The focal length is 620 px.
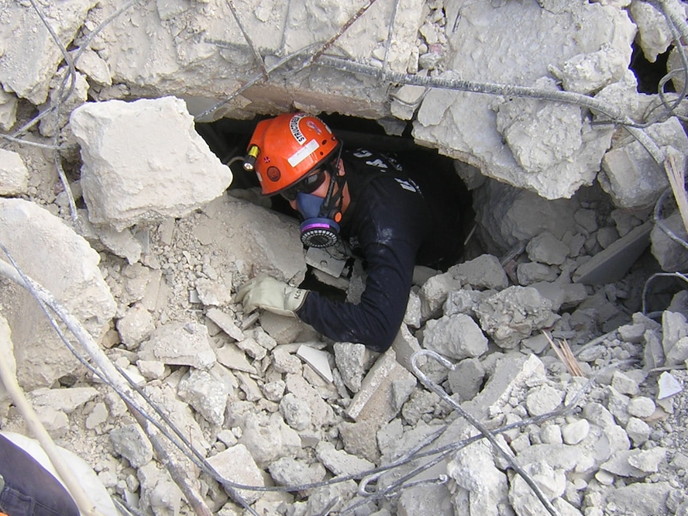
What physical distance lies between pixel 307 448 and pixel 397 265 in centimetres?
113

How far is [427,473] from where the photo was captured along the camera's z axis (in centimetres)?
265

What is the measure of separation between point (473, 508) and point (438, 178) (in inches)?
97.9

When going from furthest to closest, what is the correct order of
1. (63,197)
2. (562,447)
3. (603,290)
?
(603,290)
(63,197)
(562,447)

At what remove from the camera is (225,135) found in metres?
4.58

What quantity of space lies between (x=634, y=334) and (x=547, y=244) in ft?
2.68

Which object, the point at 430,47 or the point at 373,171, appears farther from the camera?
the point at 373,171

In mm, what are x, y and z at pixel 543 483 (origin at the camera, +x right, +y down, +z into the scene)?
(723, 817, 2307)

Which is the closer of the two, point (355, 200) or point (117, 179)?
point (117, 179)

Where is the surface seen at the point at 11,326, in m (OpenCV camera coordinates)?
(-1.40, 0.29, 2.60)

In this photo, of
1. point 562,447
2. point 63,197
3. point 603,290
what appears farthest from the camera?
point 603,290

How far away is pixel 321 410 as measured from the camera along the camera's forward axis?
3228 millimetres

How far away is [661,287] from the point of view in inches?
131

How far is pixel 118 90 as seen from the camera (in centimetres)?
303

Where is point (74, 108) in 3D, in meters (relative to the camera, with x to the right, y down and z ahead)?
(-1.26, -0.70, 2.86)

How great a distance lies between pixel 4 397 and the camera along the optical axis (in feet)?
8.23

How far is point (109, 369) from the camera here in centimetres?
259

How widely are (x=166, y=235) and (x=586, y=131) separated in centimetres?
215

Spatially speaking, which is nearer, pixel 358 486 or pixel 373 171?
pixel 358 486

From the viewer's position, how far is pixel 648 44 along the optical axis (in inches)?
119

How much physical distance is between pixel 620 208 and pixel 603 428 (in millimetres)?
1346

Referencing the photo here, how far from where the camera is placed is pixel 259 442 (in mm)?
2896

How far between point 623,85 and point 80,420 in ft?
9.23
